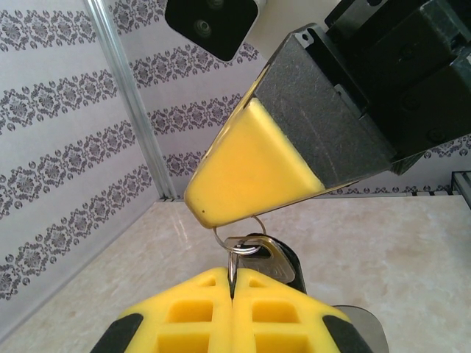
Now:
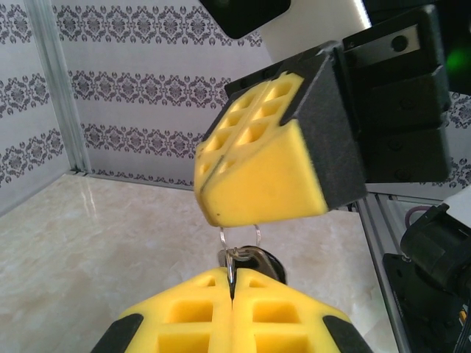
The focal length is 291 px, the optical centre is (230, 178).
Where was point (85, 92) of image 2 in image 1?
[163, 127]
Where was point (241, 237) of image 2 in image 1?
[325, 236]
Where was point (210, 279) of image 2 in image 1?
on the gripper
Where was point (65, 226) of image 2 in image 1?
[160, 245]
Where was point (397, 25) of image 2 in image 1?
moved
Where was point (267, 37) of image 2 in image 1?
moved
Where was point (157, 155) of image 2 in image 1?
hidden
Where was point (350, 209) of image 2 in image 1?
[451, 193]
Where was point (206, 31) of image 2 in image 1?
hidden
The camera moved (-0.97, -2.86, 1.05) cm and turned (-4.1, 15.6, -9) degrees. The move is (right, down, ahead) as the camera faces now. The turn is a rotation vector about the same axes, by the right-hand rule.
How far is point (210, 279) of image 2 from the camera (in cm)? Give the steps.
Match in image 1: it moves with the camera, so can't triangulate
Depth ≈ 8.3 cm
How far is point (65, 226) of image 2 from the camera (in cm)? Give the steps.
Match in image 1: (160, 245)
Lens distortion: small
Corrected for the turn = (160, 245) rotated by (4.1, -15.6, 9) degrees = (60, 210)
Disparity in y = 210 - 226 = -16 px
Pixels from centre = 210 - 178 = 32 px
Depth = (focal length * move down - pixels from centre * move ahead) / disparity = (291 * (-2.86) - 32 * 1.05) / (-16) = (-832.26 - 33.6) / (-16) = -865.86 / (-16) = 54.1 cm
